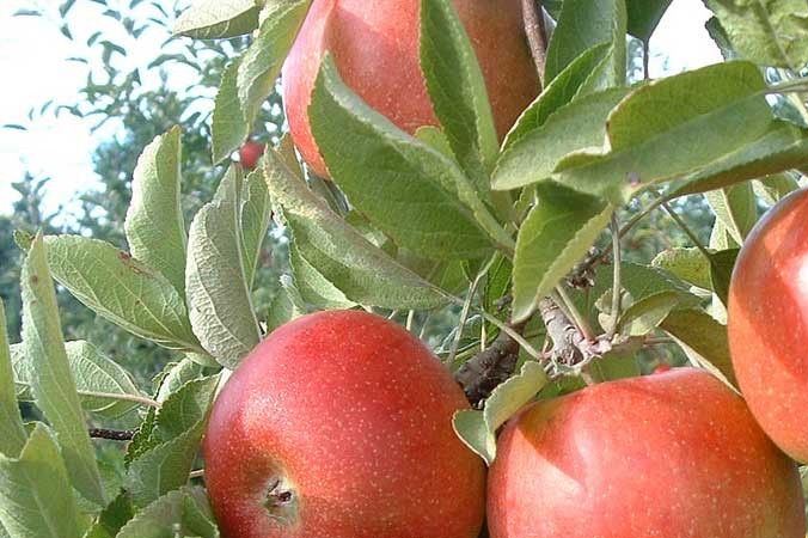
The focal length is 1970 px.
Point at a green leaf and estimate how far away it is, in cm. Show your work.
Pixel: (55, 373)
Edge pixels: (36, 237), (87, 499)
Apparent span = √((87 − 36)² + (499 − 237)²) = 267 px
Real span ≈ 6.9 cm
Distance = focal length × real span ÷ apparent span = 1970 × 6.9 ÷ 267 = 50.9 cm
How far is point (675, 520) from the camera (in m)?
0.486
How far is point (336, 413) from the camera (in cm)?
51.3
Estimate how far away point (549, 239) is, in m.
0.443
